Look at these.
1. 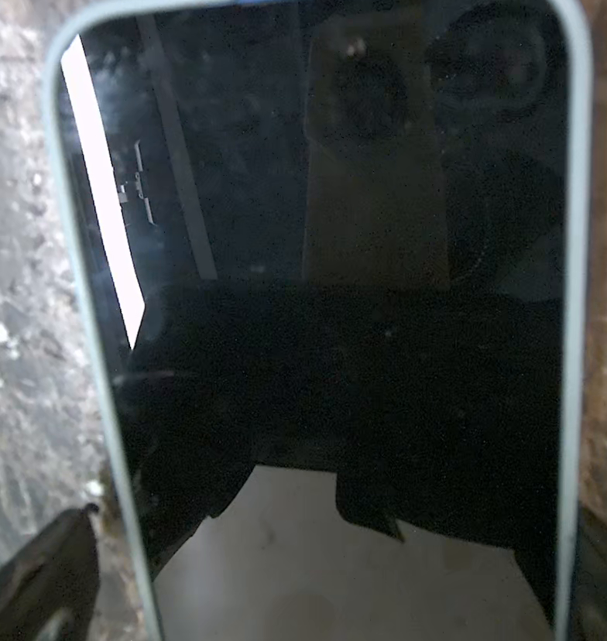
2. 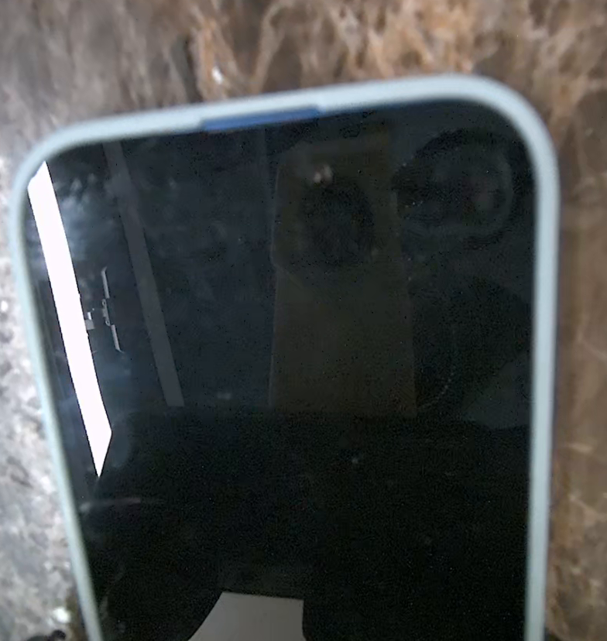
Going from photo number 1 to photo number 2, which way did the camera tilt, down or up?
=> up
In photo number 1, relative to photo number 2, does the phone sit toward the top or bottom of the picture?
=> top
